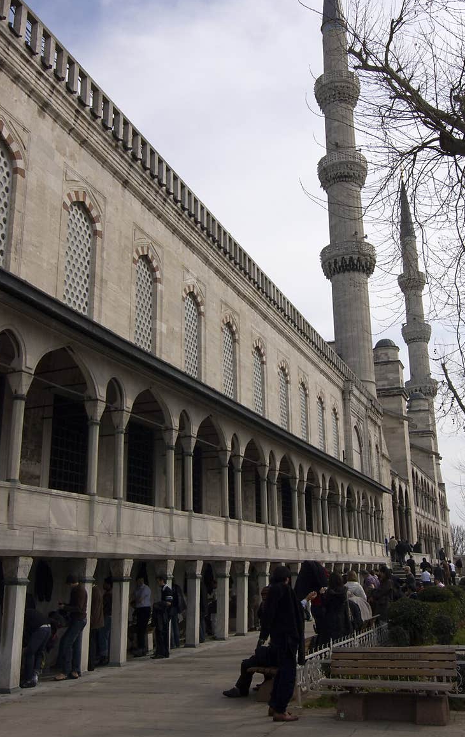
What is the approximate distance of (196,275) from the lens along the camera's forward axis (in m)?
20.0

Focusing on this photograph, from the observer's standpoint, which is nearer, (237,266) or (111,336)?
(111,336)

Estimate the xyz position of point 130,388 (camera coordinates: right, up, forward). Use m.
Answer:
(-1.99, -0.39, 13.62)

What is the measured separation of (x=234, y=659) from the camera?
1227 cm

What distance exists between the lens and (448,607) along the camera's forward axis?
45.4 ft

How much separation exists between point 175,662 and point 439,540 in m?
64.0

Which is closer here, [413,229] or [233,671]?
[413,229]

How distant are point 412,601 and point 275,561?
9344 millimetres

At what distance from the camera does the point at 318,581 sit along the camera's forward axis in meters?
8.50

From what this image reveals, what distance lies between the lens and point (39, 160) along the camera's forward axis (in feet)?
45.2

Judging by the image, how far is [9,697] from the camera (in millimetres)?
9210

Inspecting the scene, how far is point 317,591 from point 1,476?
6.49m

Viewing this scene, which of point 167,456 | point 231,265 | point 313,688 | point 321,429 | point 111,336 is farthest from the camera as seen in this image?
point 321,429

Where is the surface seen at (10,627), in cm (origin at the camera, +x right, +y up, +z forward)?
(-315, -369, 986)

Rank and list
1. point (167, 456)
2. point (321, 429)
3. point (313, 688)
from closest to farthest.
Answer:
1. point (313, 688)
2. point (167, 456)
3. point (321, 429)

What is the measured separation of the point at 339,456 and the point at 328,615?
2435 cm

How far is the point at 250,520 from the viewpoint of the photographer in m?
24.1

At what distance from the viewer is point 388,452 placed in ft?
166

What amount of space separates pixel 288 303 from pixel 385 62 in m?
19.4

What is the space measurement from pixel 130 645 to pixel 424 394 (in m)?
65.7

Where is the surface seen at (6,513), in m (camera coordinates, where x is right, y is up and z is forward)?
(-3.28, -2.11, 10.16)

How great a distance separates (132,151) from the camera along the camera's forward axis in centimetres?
1707

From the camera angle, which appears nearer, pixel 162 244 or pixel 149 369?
pixel 149 369
